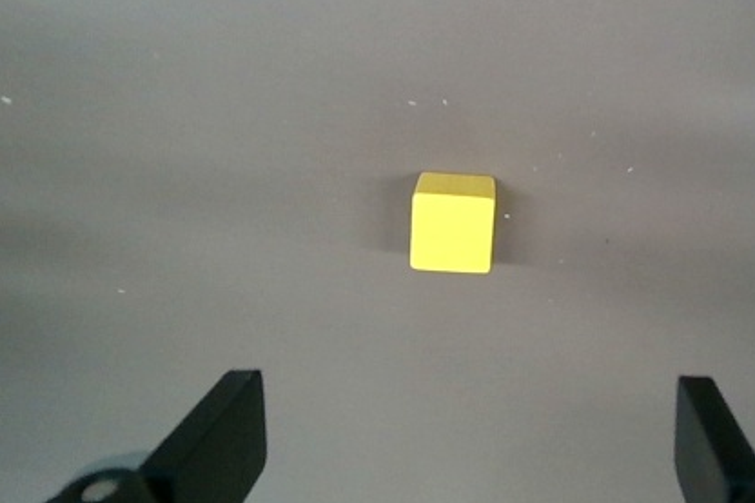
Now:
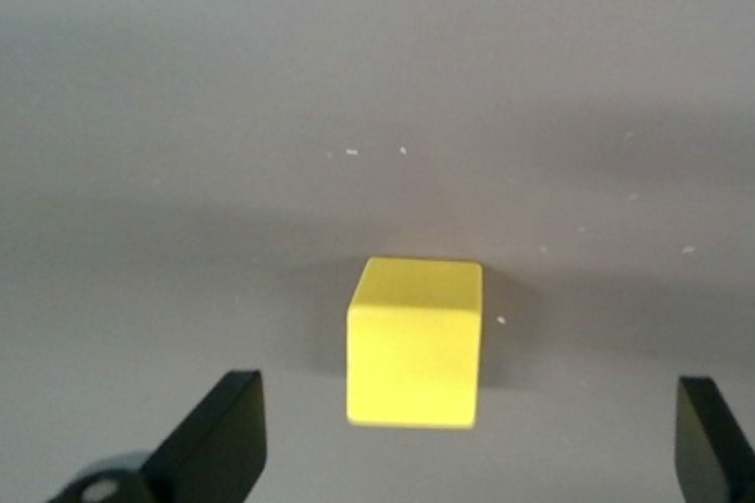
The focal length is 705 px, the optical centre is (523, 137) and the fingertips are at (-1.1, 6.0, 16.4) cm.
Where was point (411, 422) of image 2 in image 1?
[451, 266]
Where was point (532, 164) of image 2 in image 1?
[528, 112]
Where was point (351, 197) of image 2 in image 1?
[410, 132]
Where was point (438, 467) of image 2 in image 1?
[464, 316]
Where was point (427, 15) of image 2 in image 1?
[460, 15]
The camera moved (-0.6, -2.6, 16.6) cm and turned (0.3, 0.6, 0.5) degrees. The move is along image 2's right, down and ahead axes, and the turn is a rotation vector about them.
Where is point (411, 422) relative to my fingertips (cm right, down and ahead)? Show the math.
Match in image 1: (451, 266)
Lens distortion: small
Without the rotation = (451, 266) rotated by (-0.3, -0.6, -0.5) degrees = (445, 271)
Parallax in y = 271 - 422 = -151 px
Pixels from centre = 271 - 137 = 134 px
Depth = (focal length * move down - pixels from centre * move ahead) / parallax = (705 * (-2.6) - 134 * 16.6) / (-151) = (-1833 - 2224.4) / (-151) = -4057.4 / (-151) = 26.9 cm
Right of the camera = (x - centre x) * depth / focal length = (411 - 523) * 26.9 / 705 = -4.3 cm
Down from the camera = (y - centre y) * depth / focal length = (422 - 137) * 26.9 / 705 = 10.9 cm
From the fingertips = (right, down, depth) - fingertips = (-4.3, 10.9, 26.9) - (-1.1, 6.0, 16.4) = (-3.2, 4.9, 10.5) cm
Between the fingers? no
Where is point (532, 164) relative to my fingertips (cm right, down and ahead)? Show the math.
Match in image 1: (528, 112)
Lens distortion: small
Without the rotation = (528, 112) rotated by (-0.3, -0.6, -0.5) degrees = (520, 116)
Parallax in y = 116 - 164 = -48 px
Pixels from centre = 116 - 137 = -21 px
Depth = (focal length * move down - pixels from centre * move ahead) / parallax = (705 * (-2.6) - (-21) * 16.6) / (-48) = (-1833 - (-348.6)) / (-48) = -1484.4 / (-48) = 30.9 cm
Right of the camera = (x - centre x) * depth / focal length = (532 - 523) * 30.9 / 705 = 0.4 cm
Down from the camera = (y - centre y) * depth / focal length = (164 - 137) * 30.9 / 705 = 1.2 cm
From the fingertips = (right, down, depth) - fingertips = (0.4, 1.2, 30.9) - (-1.1, 6.0, 16.4) = (1.5, -4.8, 14.5) cm
Between the fingers? no
